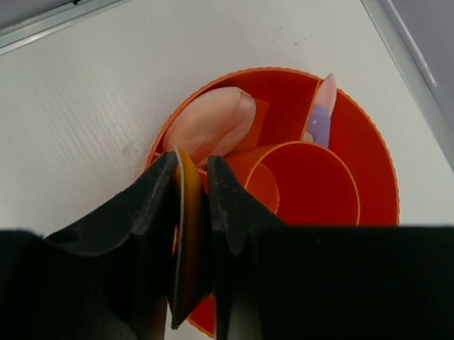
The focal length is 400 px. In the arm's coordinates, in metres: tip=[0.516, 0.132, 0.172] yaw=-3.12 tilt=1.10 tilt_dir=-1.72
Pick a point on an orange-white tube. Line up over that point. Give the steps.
Orange-white tube: pixel (189, 214)
Spot straight below the gripper: (137, 177)
Gap right in the picture: about -0.010 m (as if seen from straight overhead; perspective puts the point's pixel right of the landing spot)
Gap up in the picture: about -0.018 m
Picture right, in the arm's axes = (cos(yaw), sin(yaw)) = (cos(-3.12), sin(-3.12)) = (-1.000, -0.022)
Picture up, in the arm's axes = (-sin(yaw), cos(yaw)) = (0.022, -1.000)
Move = gap right * picture right + gap up * picture up = -0.010 * (-1.000, -0.022) + (-0.018) * (0.022, -1.000) = (0.010, 0.018) m
Goal = tip + move = (0.516, 0.132) + (0.010, 0.018) = (0.526, 0.150) m
Distance to move = sqrt(0.010^2 + 0.018^2) = 0.021 m
Lined up to begin with (within 0.02 m)? 0.021 >= 0.02, so no
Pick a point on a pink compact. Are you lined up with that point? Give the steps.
Pink compact: pixel (212, 123)
Spot straight below the gripper: (137, 177)
Gap right in the picture: about 0.026 m
Gap up in the picture: about 0.025 m
Picture right, in the arm's axes = (cos(yaw), sin(yaw)) = (cos(-3.12), sin(-3.12)) = (-1.000, -0.022)
Picture up, in the arm's axes = (-sin(yaw), cos(yaw)) = (0.022, -1.000)
Move = gap right * picture right + gap up * picture up = 0.026 * (-1.000, -0.022) + 0.025 * (0.022, -1.000) = (-0.025, -0.026) m
Goal = tip + move = (0.516, 0.132) + (-0.025, -0.026) = (0.491, 0.106) m
Distance to move = sqrt((-0.025)^2 + (-0.026)^2) = 0.036 m
Lined up (within 0.02 m)? 0.036 >= 0.02, so no
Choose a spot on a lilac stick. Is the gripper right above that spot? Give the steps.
Lilac stick: pixel (321, 116)
Spot straight below the gripper: (137, 177)
Gap right in the picture: about 0.090 m
Gap up in the picture: about 0.032 m
Picture right, in the arm's axes = (cos(yaw), sin(yaw)) = (cos(-3.12), sin(-3.12)) = (-1.000, -0.022)
Picture up, in the arm's axes = (-sin(yaw), cos(yaw)) = (0.022, -1.000)
Move = gap right * picture right + gap up * picture up = 0.090 * (-1.000, -0.022) + 0.032 * (0.022, -1.000) = (-0.089, -0.034) m
Goal = tip + move = (0.516, 0.132) + (-0.089, -0.034) = (0.427, 0.098) m
Distance to move = sqrt((-0.089)^2 + (-0.034)^2) = 0.095 m
Lined up (within 0.02 m)? 0.095 >= 0.02, so no
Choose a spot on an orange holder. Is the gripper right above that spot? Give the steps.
Orange holder: pixel (365, 162)
Spot straight below the gripper: (137, 177)
Gap right in the picture: about 0.129 m
Gap up in the picture: about 0.007 m
Picture right, in the arm's axes = (cos(yaw), sin(yaw)) = (cos(-3.12), sin(-3.12)) = (-1.000, -0.022)
Picture up, in the arm's axes = (-sin(yaw), cos(yaw)) = (0.022, -1.000)
Move = gap right * picture right + gap up * picture up = 0.129 * (-1.000, -0.022) + 0.007 * (0.022, -1.000) = (-0.129, -0.010) m
Goal = tip + move = (0.516, 0.132) + (-0.129, -0.010) = (0.387, 0.122) m
Distance to move = sqrt((-0.129)^2 + (-0.010)^2) = 0.129 m
Lined up (within 0.02 m)? 0.129 >= 0.02, so no
